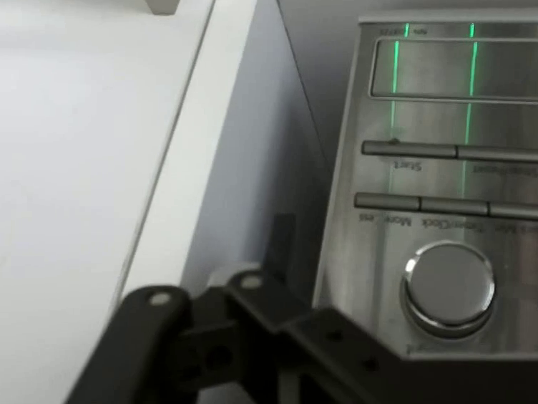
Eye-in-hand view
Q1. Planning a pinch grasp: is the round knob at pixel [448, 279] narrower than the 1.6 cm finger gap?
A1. No

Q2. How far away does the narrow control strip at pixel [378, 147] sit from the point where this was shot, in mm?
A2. 201 mm

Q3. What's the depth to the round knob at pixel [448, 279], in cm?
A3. 16.0 cm

